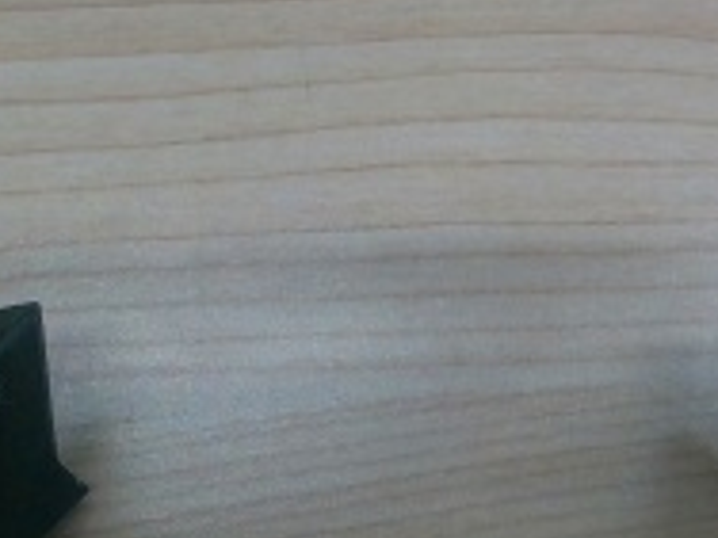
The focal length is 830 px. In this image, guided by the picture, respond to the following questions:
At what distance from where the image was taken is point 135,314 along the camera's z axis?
11.3 cm

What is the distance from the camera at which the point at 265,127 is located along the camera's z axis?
0.13 meters

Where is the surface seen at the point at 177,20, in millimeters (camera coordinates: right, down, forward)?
(-30, -41, 139)

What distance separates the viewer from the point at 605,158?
128 millimetres

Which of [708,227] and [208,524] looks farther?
[708,227]

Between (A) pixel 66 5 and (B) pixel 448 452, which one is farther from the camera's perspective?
(A) pixel 66 5

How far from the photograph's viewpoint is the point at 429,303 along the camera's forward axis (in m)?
0.12

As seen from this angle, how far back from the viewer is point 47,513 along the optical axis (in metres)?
0.09

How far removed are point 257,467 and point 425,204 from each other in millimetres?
46

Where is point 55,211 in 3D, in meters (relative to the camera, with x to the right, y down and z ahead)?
(-0.044, -0.008, 0.121)

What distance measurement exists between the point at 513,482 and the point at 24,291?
0.233 ft

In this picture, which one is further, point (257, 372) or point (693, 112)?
point (693, 112)

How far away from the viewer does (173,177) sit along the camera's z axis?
0.12 meters

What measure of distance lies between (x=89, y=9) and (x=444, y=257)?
73 mm

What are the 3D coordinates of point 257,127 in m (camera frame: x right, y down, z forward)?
(-0.016, -0.021, 0.129)

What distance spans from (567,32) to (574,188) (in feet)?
0.10

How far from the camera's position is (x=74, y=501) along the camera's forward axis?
9.9cm

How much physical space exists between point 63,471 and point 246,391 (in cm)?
2.5

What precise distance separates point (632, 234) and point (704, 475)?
0.04 metres

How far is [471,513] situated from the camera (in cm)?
10.1

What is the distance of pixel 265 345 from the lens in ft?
0.37
